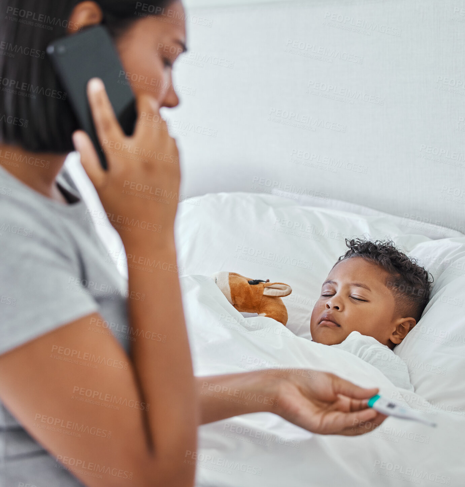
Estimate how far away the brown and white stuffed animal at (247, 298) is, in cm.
103.3
